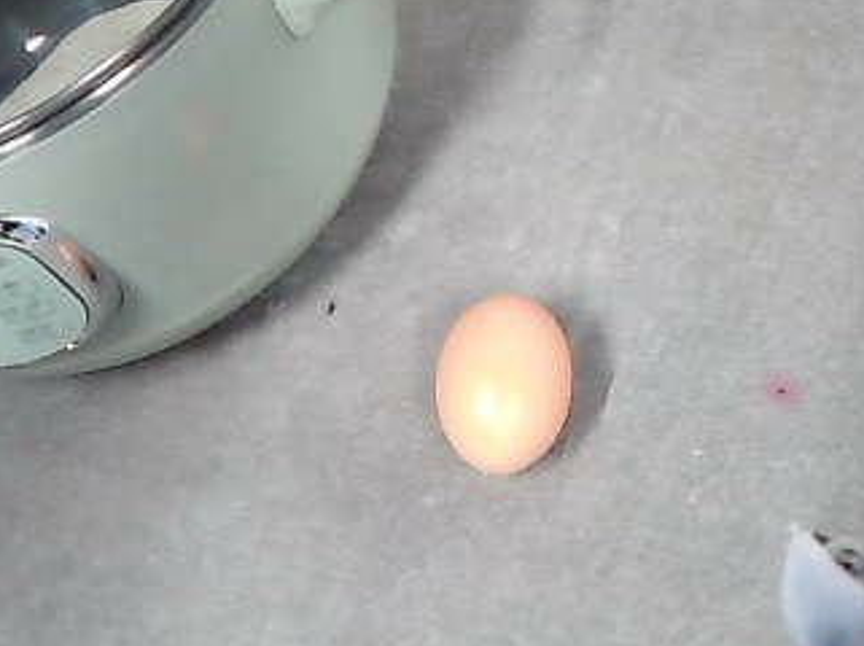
Between the pot located at <6, 36> and the egg located at <501, 383>, the one that comes first in depth is the egg.
The estimated width of the egg located at <501, 383> is 4.3cm.
